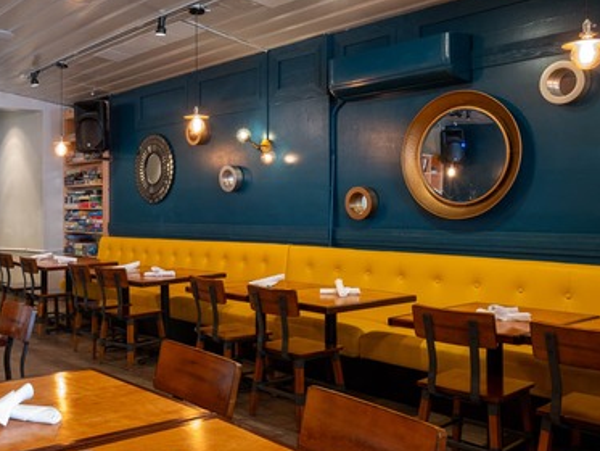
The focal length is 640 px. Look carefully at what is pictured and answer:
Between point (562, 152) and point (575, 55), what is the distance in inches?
43.3

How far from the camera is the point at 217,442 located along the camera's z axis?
1761mm

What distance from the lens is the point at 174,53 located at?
7050 millimetres

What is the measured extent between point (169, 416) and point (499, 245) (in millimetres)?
3825

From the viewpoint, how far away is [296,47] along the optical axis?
655 cm

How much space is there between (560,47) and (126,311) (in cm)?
421

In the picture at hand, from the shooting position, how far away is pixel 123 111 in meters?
8.85

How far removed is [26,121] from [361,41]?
6.26m

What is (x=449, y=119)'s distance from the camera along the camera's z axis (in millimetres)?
5486

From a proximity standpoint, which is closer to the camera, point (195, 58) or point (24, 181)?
point (195, 58)

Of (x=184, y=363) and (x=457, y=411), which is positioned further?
(x=457, y=411)

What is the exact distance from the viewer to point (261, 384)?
4771mm

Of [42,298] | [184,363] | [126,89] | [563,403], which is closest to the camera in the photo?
[184,363]

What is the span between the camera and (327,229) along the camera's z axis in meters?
6.37

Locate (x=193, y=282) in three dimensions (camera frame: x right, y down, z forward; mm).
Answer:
(-871, 464, 5180)

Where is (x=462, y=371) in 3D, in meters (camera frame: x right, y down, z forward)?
(0.95, 0.88, 4.29)

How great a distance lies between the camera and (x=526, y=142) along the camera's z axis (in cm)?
512

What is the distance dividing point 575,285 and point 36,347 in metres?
4.98

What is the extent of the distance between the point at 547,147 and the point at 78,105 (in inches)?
252

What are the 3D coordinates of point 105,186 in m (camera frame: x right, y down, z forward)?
(-2.87, -0.57, 9.11)

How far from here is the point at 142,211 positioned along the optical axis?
8.53 metres

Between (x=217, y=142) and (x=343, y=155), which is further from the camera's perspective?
(x=217, y=142)

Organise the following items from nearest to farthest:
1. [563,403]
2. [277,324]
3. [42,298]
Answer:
[563,403], [277,324], [42,298]
